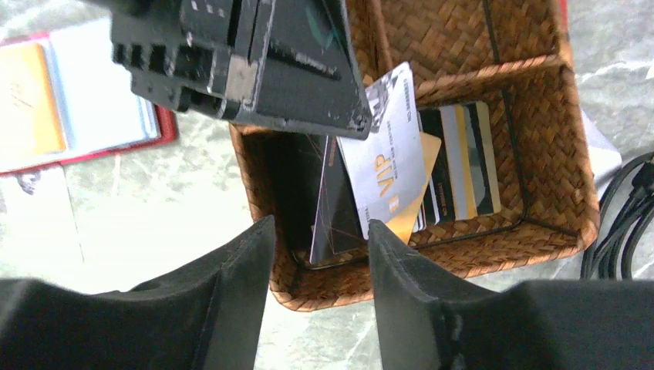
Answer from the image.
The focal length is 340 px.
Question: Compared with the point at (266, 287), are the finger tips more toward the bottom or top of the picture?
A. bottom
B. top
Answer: B

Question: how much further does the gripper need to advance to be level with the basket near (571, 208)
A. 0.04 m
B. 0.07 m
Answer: A

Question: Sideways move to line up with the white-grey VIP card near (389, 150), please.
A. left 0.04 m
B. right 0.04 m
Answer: B

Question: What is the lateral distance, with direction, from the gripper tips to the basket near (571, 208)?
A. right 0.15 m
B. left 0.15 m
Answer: A

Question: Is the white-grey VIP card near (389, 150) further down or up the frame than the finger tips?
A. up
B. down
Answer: A

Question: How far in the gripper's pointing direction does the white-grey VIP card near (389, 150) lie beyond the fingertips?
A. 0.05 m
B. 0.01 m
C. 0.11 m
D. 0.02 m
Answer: A

